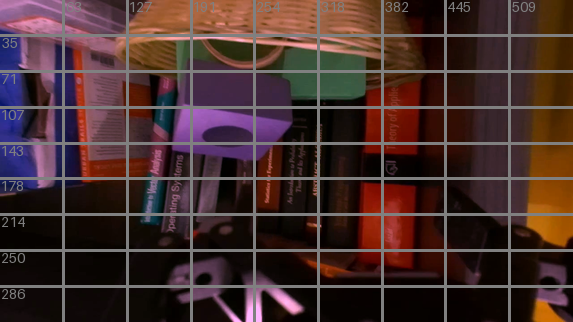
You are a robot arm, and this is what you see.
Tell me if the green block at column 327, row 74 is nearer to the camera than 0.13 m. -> no
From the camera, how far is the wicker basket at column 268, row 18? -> 0.186 m
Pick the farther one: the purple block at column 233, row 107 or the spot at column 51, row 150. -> the spot at column 51, row 150
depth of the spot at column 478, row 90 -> 0.164 m
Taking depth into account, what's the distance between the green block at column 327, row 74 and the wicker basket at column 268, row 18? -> 0.091 m
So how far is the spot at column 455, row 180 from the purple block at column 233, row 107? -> 0.145 m
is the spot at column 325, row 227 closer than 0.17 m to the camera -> no
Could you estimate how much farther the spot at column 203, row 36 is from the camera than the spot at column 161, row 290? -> 0.098 m
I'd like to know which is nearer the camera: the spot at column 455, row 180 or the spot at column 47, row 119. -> the spot at column 455, row 180
